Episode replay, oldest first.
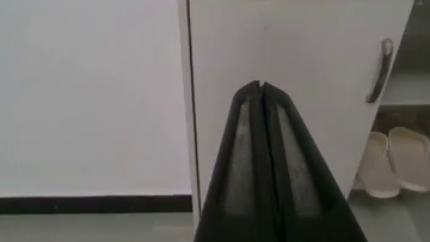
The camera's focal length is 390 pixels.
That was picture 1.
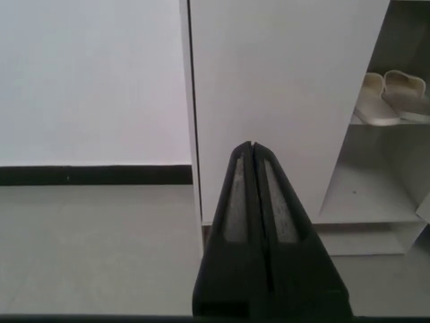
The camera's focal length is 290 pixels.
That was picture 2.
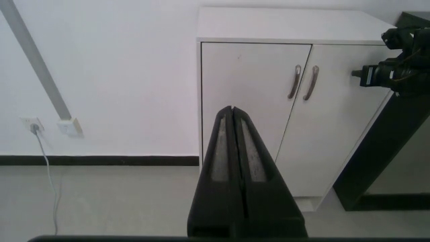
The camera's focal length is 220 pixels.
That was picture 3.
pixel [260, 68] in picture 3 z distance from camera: 457 mm.
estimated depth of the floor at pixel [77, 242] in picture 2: 672 mm.
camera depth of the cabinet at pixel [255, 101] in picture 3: 510 mm.
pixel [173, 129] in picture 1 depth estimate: 799 mm.
